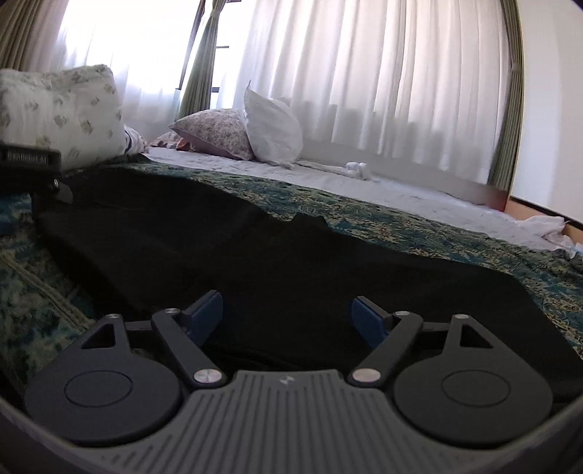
What's the camera's distance to pixel (482, 256)? Measure in m. Just the number.
0.40
What's the depth to the black pants at (277, 255)? Measure in m. Just the number.
0.20
Need depth of pixel (147, 107) from the camera. Measure in m. Just the number.
1.38
